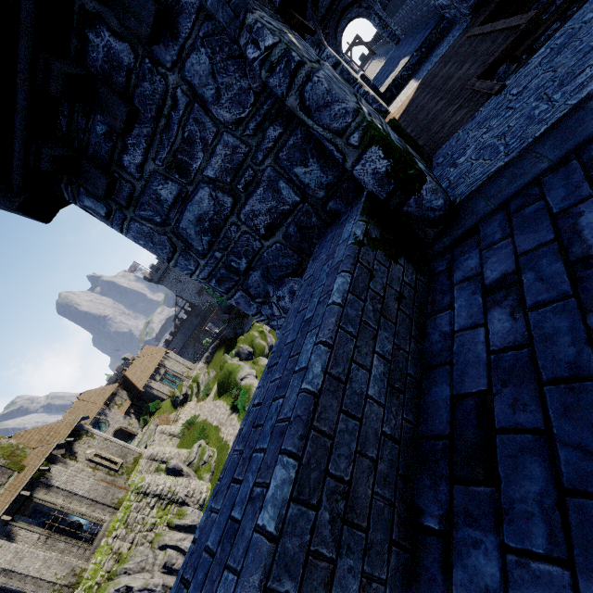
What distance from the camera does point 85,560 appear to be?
1769 cm

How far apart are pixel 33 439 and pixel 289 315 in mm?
29042

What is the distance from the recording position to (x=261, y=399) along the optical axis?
2.48 m

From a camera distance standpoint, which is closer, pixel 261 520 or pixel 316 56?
pixel 261 520

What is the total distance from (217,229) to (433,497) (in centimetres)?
383

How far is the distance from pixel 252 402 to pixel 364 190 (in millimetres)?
2679

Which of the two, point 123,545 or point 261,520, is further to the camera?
point 123,545

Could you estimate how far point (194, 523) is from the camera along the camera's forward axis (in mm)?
19750

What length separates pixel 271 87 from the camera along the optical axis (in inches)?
117

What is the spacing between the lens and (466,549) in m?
1.62

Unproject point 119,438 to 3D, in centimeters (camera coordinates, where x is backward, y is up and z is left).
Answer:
(-4431, -2126, 2638)

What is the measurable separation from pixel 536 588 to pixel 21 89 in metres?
5.56

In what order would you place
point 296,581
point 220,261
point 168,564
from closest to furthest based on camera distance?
1. point 296,581
2. point 220,261
3. point 168,564

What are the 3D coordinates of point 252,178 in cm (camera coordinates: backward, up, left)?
(-372, 148, 55)

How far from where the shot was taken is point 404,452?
7.04 feet

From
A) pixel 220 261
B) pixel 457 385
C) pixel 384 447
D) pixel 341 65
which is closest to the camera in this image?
pixel 384 447

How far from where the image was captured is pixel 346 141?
312 cm

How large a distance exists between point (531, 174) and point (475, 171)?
858 mm

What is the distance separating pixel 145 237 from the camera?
4539 millimetres

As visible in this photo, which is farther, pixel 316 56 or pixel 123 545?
pixel 123 545

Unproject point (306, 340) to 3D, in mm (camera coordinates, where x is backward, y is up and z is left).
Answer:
(-2418, -359, -79)

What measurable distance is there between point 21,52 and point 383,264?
4100 mm

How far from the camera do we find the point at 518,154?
313 cm
